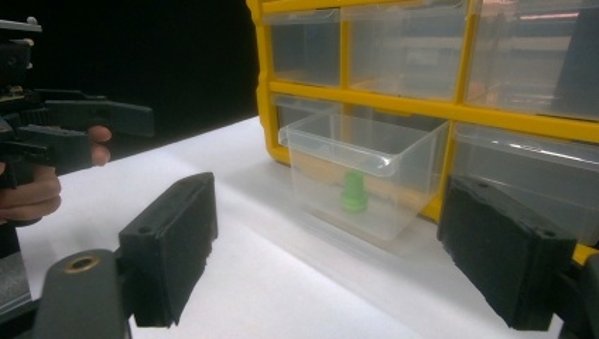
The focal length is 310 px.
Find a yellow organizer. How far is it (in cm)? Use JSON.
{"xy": [485, 102], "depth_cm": 24.9}
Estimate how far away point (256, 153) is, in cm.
50.1
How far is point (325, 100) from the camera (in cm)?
35.9
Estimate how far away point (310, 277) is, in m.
0.257
